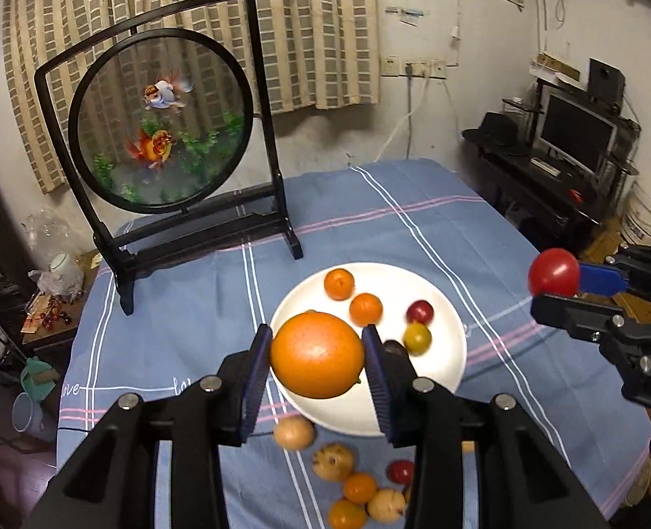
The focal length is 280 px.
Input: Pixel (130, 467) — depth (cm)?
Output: 3.9
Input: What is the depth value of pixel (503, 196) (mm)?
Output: 1331
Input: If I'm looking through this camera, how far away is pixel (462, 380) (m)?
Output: 0.314
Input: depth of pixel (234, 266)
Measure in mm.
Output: 491
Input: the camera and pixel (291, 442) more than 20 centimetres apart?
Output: yes
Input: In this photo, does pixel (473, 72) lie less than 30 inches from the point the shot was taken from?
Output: no
